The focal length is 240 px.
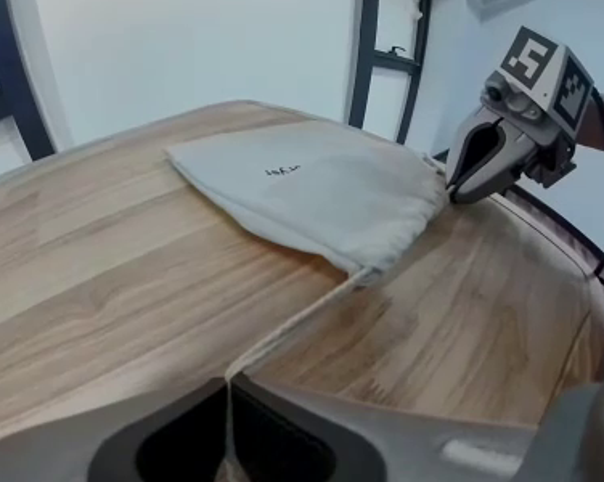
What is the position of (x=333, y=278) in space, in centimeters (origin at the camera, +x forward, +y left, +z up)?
(16.6, -2.1, -2.5)

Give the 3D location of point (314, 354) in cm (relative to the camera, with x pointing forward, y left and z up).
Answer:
(12.1, -0.8, -5.8)

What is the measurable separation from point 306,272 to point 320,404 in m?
0.095

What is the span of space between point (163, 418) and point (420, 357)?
131mm

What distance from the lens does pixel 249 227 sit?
0.615 feet

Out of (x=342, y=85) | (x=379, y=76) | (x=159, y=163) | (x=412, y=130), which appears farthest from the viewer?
(x=412, y=130)

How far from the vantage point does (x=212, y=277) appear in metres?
0.147

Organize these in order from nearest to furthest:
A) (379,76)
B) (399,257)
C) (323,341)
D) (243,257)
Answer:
(323,341)
(243,257)
(399,257)
(379,76)

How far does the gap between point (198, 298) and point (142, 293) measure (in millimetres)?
38

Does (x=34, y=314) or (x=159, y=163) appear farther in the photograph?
(x=159, y=163)

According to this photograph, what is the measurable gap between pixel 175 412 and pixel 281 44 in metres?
1.293

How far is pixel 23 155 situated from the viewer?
403 millimetres

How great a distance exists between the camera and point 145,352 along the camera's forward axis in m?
0.100

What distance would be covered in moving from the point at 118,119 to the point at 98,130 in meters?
0.079

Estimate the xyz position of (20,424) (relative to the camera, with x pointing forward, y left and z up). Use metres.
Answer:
(0.047, 0.134, -0.096)

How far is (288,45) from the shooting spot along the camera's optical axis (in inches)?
38.51

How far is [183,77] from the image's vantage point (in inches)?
28.73

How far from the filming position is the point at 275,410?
0.069 metres

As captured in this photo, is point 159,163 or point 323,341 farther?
point 159,163

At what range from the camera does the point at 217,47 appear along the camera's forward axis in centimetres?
75.7

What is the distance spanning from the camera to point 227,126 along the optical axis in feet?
1.320

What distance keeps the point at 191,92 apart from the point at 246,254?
917 mm

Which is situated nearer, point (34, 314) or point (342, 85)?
point (34, 314)
